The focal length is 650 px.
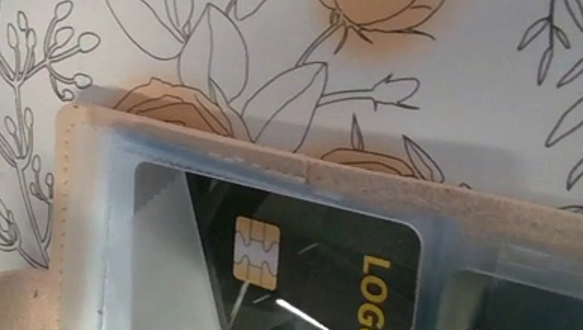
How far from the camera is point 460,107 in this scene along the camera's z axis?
4.02 inches

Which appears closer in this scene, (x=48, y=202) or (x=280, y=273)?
(x=280, y=273)

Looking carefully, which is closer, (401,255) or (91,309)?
(401,255)

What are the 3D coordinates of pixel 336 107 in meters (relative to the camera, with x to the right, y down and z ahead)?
(0.007, -0.010, 0.110)

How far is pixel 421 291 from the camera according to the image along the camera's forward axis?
94mm

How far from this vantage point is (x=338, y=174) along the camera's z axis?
0.348ft

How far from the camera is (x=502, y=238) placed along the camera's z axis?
0.095 meters

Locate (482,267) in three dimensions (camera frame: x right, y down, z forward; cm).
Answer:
(2.6, 1.4, 9.5)

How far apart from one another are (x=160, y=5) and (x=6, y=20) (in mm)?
44

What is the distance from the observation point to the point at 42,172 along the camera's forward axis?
0.144 meters

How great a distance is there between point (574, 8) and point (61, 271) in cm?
11.0

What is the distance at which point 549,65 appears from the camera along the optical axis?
96mm

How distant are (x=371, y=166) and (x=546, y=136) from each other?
0.087 ft

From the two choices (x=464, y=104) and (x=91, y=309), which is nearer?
(x=464, y=104)

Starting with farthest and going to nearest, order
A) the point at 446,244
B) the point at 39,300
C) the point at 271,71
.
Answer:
1. the point at 39,300
2. the point at 271,71
3. the point at 446,244

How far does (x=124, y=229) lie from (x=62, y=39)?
0.045m

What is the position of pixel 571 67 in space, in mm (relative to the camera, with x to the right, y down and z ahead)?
(38, -14, 95)

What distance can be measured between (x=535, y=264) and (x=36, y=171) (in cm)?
10.6

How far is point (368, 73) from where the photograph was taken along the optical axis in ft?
0.351

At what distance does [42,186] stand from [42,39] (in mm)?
34

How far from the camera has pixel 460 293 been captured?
0.312 feet

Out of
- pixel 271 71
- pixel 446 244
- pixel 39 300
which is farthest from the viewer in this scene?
pixel 39 300

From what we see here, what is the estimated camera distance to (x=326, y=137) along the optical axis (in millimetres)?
112
